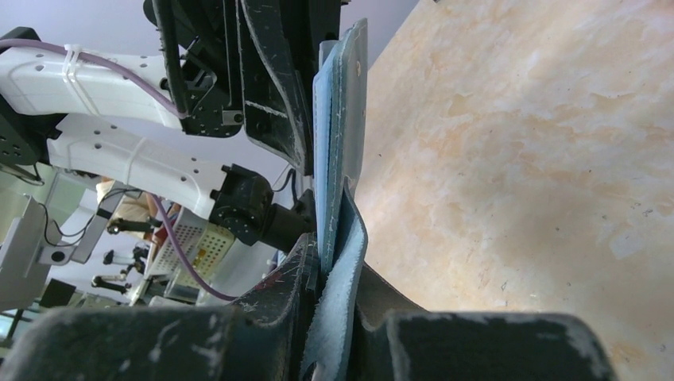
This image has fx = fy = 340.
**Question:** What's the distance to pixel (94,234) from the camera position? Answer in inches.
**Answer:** Around 30.4in.

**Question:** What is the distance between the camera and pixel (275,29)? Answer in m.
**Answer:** Around 0.184m.

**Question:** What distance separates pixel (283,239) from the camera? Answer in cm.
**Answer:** Around 50.4cm.

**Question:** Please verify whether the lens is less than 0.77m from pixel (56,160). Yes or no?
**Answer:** Yes.

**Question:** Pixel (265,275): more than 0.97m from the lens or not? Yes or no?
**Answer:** No.

